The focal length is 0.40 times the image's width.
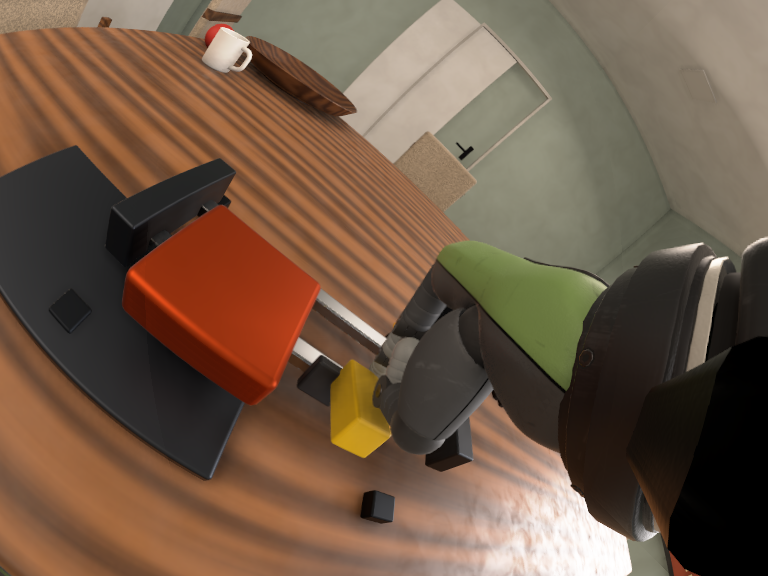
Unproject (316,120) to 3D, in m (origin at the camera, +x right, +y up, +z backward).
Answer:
(-0.180, 0.446, -0.712)

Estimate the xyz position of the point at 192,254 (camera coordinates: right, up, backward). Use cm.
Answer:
(-9.7, 1.7, -13.3)

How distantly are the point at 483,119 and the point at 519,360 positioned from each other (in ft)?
10.64

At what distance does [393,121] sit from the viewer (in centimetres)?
265.4

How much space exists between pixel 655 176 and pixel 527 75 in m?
2.13

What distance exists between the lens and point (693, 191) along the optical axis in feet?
6.48

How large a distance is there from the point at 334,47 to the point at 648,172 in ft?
12.79

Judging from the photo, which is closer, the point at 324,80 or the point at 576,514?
the point at 576,514

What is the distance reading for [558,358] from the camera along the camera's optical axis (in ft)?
0.18

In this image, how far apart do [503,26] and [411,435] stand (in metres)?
3.47

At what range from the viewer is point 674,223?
2588mm

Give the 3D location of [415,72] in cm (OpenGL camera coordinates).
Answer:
(29.7, 203.3, -236.1)

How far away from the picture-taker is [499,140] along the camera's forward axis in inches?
103.79

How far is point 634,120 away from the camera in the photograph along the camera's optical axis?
226.5cm

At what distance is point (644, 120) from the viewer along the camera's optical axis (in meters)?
2.08

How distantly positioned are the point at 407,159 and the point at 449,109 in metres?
1.37

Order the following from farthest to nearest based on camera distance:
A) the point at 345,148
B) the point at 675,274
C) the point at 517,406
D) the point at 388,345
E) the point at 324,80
the point at 324,80 → the point at 345,148 → the point at 388,345 → the point at 517,406 → the point at 675,274

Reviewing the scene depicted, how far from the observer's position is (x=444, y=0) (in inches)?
74.85

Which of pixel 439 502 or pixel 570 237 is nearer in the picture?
pixel 439 502

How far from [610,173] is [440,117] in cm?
212.9

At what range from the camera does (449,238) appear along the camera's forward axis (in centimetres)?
90.0

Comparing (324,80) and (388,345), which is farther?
(324,80)

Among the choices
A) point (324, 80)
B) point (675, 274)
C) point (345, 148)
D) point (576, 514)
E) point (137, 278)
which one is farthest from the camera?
point (324, 80)
